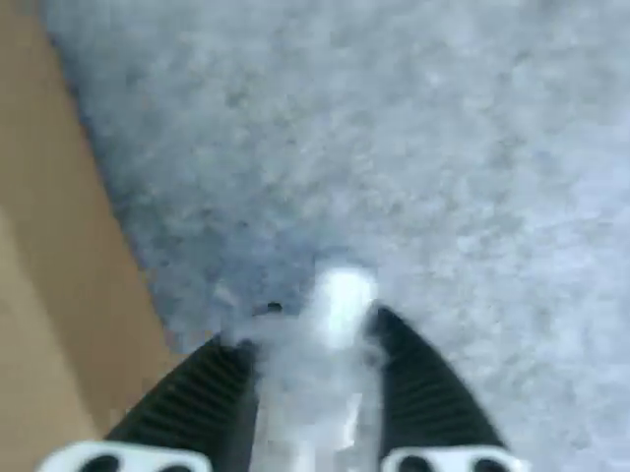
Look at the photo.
> What depth would a depth sensor at the camera report for point [93, 341]? Measure in cm. Answer in JSON.
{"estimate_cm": 9.8}
> For this image, determine the depth of point [406, 62]. Measure in cm. Answer in JSON.
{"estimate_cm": 10.4}
> What's the distance from my viewpoint to point [164, 409]? Measure in cm. Answer in JSON.
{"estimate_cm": 8.4}
> Please tell me the depth of point [119, 92] as seen from the camera. Measure in cm. Answer in JSON.
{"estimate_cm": 11.1}
> Looking at this photo, is point [423, 383] or point [142, 286] farther from where the picture was taken? Answer in JSON.
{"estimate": "point [142, 286]"}
> In three-dimensional space, how far apart are point [406, 62] and point [423, 383]? Measure in cm. Answer in JSON.
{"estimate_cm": 7.3}
> Could you work out the distance between point [119, 92] and point [93, 341]? Measure in cm. Answer in JSON.
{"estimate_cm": 6.0}
> How much distance separates the camera from point [128, 130]? Measure in cm. Answer in JSON.
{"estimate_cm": 11.3}
